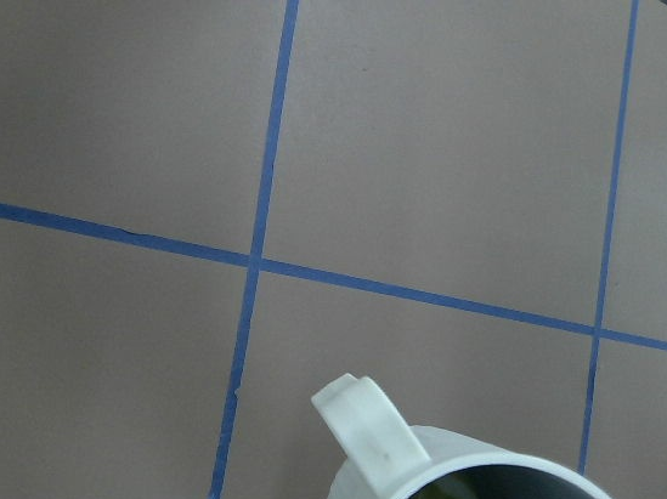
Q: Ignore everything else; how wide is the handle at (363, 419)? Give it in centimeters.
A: 2.1cm
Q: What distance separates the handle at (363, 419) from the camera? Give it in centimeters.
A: 18.7cm
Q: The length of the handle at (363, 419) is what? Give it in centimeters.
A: 3.8cm
